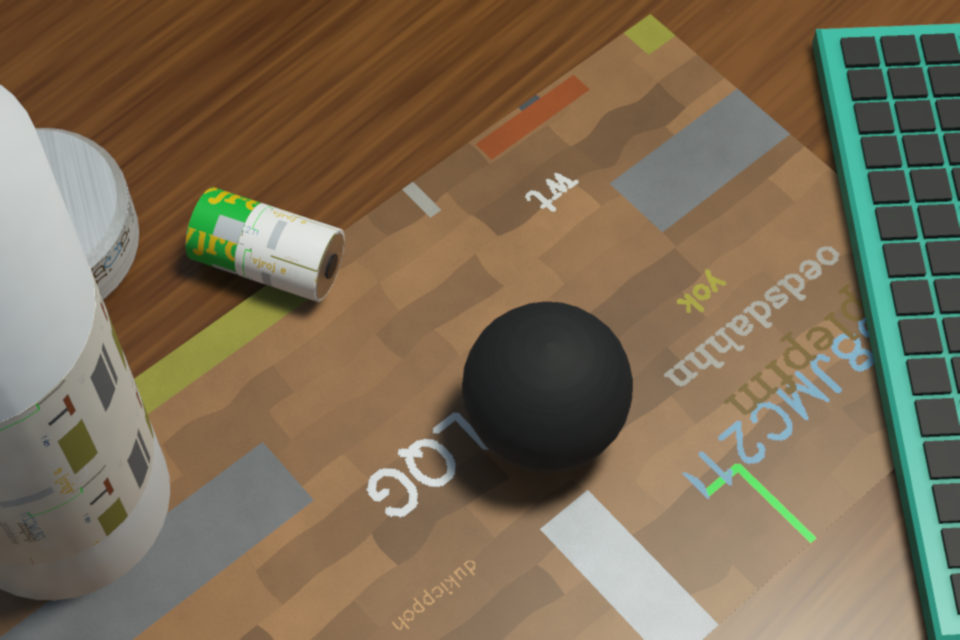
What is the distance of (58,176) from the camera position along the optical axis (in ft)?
2.320

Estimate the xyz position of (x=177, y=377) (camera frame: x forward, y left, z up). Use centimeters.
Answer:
(69.9, 12.9, -2.5)

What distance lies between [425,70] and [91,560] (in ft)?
0.944

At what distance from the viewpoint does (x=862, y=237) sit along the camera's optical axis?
719 mm

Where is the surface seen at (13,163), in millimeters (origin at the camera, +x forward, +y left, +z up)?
(460, 131, 44)

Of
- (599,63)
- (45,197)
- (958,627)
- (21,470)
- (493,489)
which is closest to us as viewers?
(45,197)

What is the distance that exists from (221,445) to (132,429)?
8.7 cm

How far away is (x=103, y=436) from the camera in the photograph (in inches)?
22.52

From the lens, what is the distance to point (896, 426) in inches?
26.62

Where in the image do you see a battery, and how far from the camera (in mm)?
[265, 244], 695 mm

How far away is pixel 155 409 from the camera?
0.692 m

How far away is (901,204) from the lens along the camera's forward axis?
72.8cm

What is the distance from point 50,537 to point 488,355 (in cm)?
17.8

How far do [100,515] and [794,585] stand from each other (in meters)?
0.273

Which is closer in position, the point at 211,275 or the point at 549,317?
the point at 549,317

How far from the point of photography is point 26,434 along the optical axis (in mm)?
531

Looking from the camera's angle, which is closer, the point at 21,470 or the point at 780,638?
the point at 21,470

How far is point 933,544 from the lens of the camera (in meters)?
0.650
